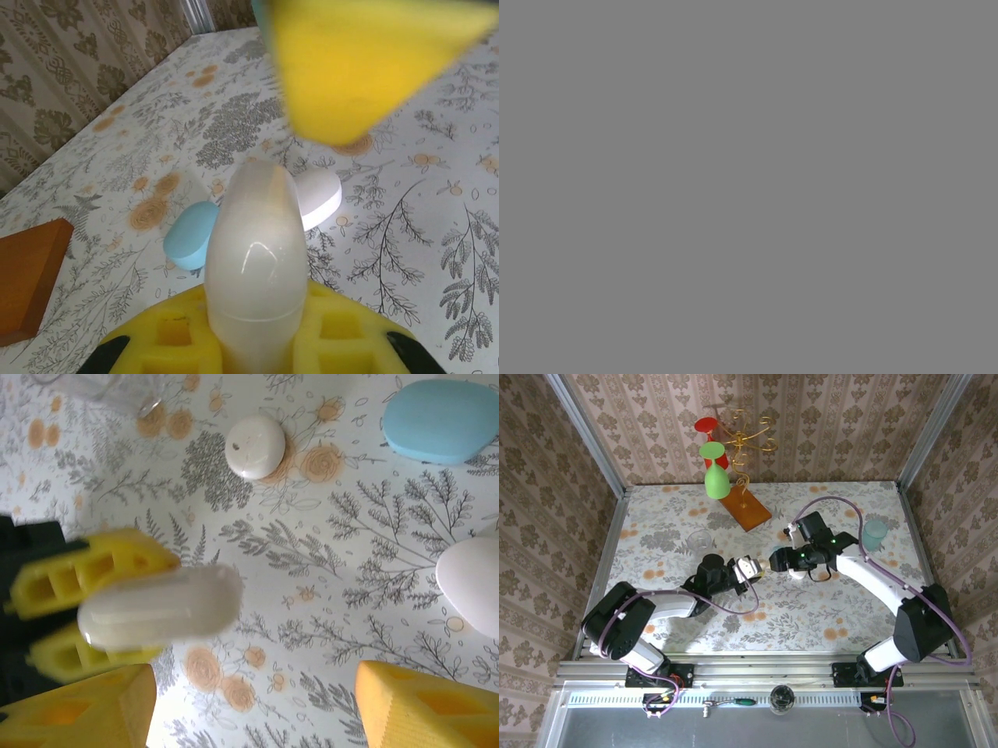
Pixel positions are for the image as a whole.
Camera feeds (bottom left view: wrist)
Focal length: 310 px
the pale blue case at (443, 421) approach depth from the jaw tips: 11.2 centimeters
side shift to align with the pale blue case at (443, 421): 10.5 centimeters to the right
